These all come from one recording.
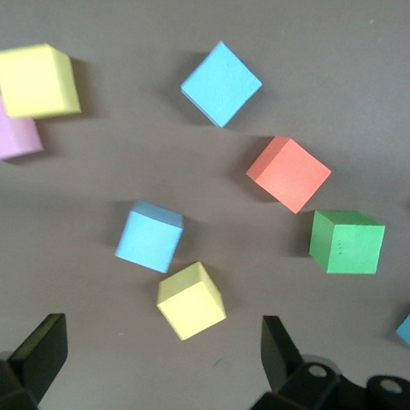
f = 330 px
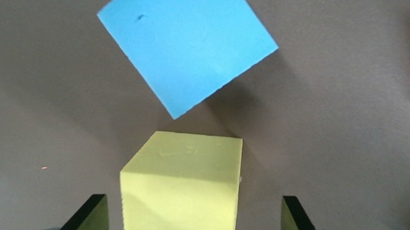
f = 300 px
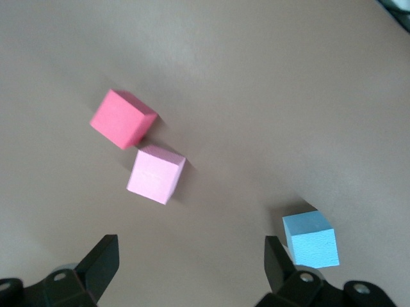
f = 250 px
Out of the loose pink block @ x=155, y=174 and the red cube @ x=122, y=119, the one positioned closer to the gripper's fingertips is the loose pink block.
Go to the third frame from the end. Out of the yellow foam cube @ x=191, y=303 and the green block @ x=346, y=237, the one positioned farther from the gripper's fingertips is the green block.
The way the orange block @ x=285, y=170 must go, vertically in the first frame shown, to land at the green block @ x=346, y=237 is down.
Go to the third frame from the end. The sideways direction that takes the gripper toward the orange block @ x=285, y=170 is right.
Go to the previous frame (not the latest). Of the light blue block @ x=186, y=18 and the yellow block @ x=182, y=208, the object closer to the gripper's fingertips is the yellow block.
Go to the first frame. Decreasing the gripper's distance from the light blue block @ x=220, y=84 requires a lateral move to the right.
